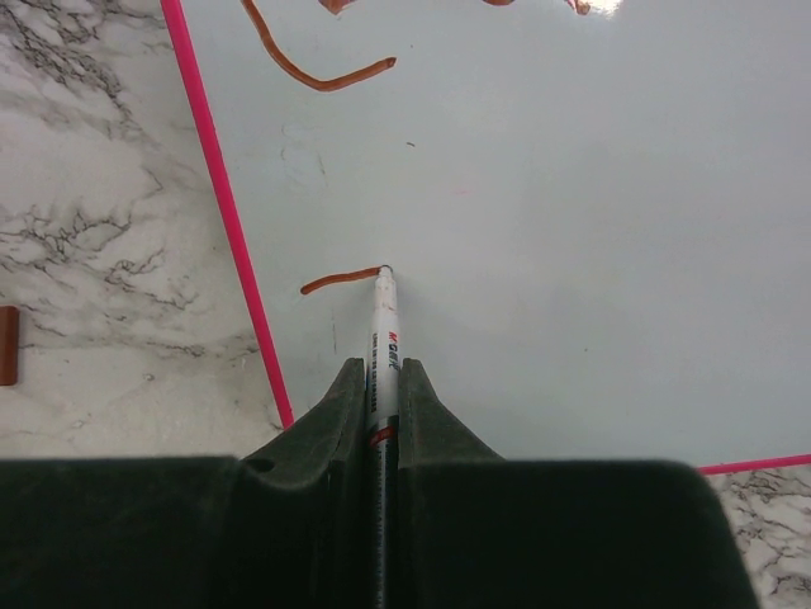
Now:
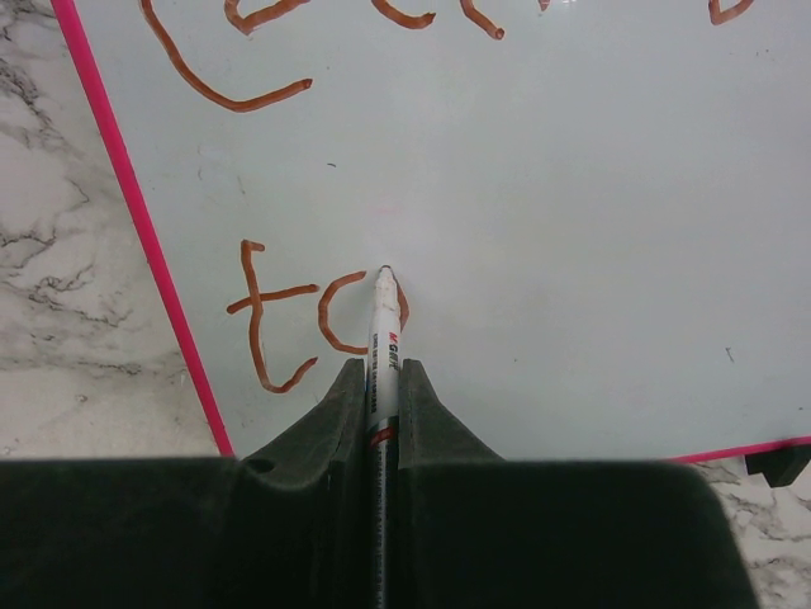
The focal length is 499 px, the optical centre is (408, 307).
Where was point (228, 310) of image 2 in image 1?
[302, 290]
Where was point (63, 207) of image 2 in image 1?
[139, 194]
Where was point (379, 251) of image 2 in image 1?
[446, 236]
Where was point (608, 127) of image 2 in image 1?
[694, 109]
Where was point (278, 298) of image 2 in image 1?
[351, 280]
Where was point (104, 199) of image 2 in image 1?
[176, 188]
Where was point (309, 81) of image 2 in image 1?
[393, 60]
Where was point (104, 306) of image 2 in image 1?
[172, 289]
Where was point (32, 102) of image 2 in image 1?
[115, 95]
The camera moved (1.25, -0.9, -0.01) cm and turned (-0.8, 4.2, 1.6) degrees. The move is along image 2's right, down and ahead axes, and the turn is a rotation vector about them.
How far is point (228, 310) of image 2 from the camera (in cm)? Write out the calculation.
Same point in image 1: (302, 290)
Lens distortion: small
With the camera's turn undone = (302, 290) rotated by (0.8, -4.2, -1.6) degrees = (262, 286)
Parallax in x = 262 - 228 = 34 px
Pixels from centre = 262 - 408 = -146 px
Depth = (focal length * move right - pixels from centre * move ahead) / parallax = (499 * 1.25 - (-146) * (-0.01)) / 34 = (623.75 - 1.46) / 34 = 622.29 / 34 = 18.3 cm
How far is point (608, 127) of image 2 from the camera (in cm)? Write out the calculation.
Same point in image 1: (694, 109)
Lens distortion: small
With the camera's turn undone = (694, 109) rotated by (0.8, -4.2, -1.6) degrees = (643, 101)
Parallax in x = 643 - 608 = 35 px
Pixels from centre = 643 - 408 = 235 px
Depth = (focal length * move right - pixels from centre * move ahead) / parallax = (499 * 1.25 - 235 * (-0.01)) / 35 = (623.75 - (-2.35)) / 35 = 626.1 / 35 = 17.9 cm
